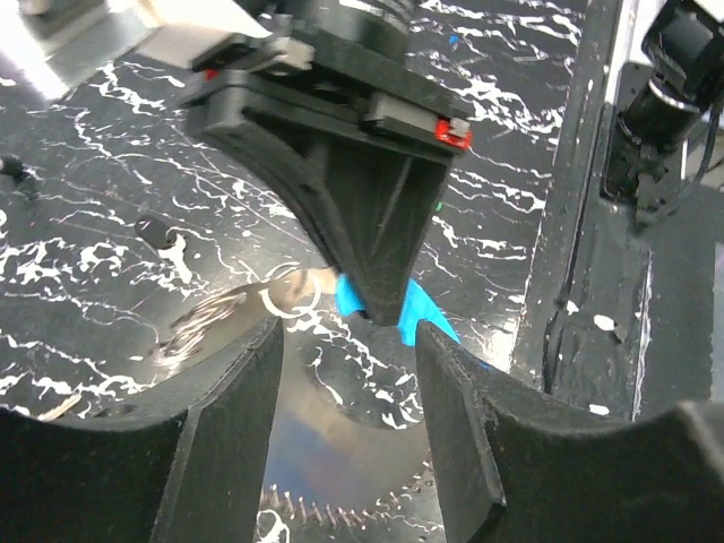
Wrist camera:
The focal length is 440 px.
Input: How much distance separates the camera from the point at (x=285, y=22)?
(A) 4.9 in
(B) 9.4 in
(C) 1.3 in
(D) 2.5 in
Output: A
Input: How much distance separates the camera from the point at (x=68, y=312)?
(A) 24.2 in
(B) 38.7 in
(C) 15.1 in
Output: C
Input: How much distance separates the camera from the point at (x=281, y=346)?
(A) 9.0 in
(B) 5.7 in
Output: B
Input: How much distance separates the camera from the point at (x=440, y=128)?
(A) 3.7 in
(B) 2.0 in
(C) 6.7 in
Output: C
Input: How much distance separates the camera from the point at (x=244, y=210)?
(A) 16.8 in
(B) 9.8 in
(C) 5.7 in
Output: A
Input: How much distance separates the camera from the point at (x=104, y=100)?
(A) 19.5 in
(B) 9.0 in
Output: A
